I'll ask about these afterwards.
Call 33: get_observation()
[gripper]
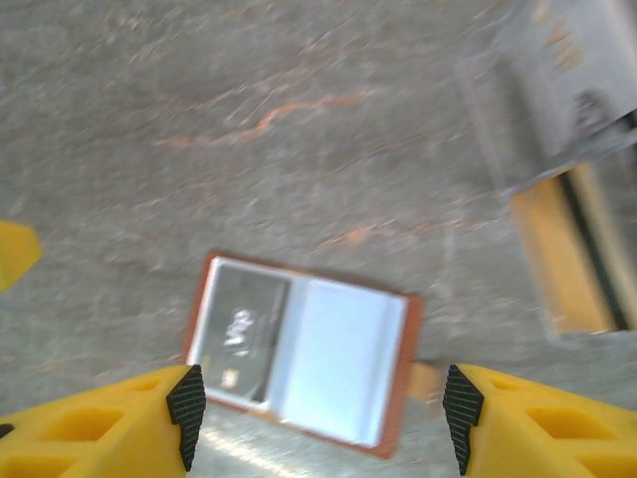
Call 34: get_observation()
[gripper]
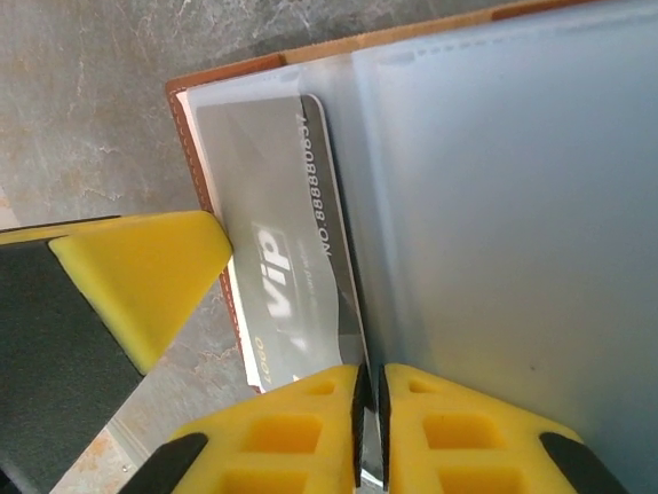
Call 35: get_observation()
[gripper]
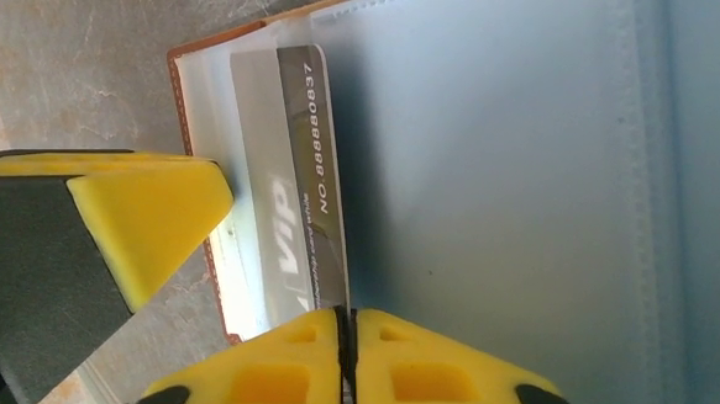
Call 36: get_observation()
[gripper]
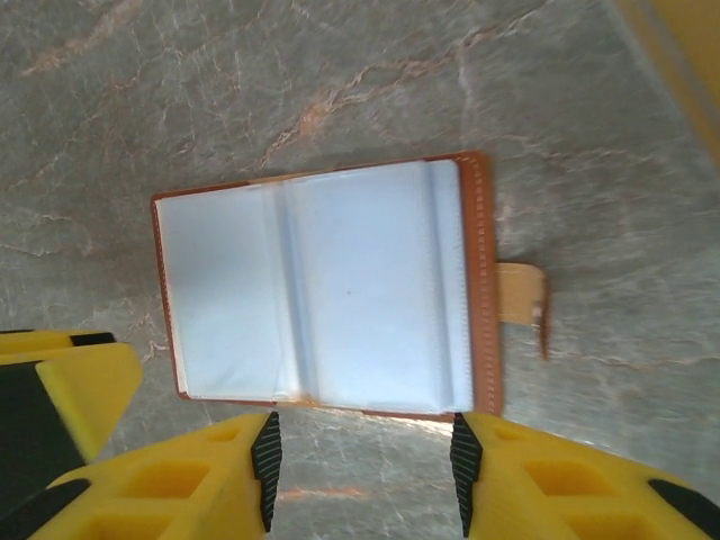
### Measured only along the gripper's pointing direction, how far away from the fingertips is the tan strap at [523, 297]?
0.069 meters

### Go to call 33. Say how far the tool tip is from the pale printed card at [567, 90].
0.202 meters

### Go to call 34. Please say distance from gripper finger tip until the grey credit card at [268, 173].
0.051 meters

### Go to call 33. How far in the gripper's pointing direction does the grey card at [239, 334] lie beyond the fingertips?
0.144 meters

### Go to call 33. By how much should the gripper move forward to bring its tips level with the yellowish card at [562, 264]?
0.114 meters

